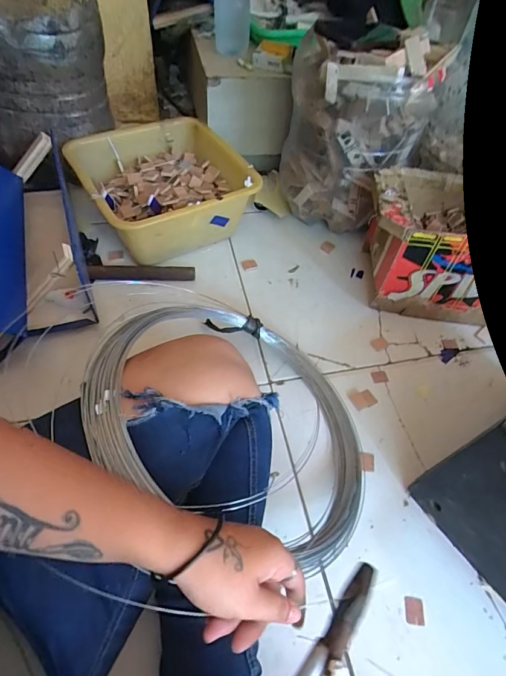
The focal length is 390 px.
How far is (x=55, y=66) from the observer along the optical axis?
0.60m

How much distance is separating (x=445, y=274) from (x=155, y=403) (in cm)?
46.7

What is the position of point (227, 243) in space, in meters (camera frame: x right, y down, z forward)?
(-0.048, -0.182, 0.754)

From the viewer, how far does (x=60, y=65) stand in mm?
606

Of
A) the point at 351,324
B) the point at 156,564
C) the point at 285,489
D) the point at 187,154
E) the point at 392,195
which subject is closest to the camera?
the point at 156,564

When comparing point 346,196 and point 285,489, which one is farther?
point 346,196

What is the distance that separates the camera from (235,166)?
72.2 centimetres

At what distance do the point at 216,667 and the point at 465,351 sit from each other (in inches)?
21.79

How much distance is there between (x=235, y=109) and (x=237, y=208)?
254mm

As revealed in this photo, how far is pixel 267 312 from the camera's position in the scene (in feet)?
2.18

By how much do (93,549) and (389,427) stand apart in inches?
16.44

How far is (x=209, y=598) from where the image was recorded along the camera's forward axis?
0.25 m

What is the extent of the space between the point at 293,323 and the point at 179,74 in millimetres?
886

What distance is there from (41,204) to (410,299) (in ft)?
2.18

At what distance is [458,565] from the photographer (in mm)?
449

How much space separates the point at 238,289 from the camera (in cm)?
68.9

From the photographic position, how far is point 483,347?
64.5 cm

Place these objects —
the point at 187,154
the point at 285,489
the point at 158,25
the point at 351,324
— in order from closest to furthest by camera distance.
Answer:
the point at 285,489, the point at 351,324, the point at 187,154, the point at 158,25

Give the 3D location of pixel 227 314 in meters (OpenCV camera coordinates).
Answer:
(-0.035, -0.033, 0.545)

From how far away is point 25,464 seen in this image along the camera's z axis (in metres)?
0.25

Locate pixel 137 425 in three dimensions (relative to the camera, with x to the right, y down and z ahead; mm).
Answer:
(-105, 79, 353)

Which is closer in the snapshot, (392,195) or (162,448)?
(162,448)

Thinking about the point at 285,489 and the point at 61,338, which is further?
the point at 61,338
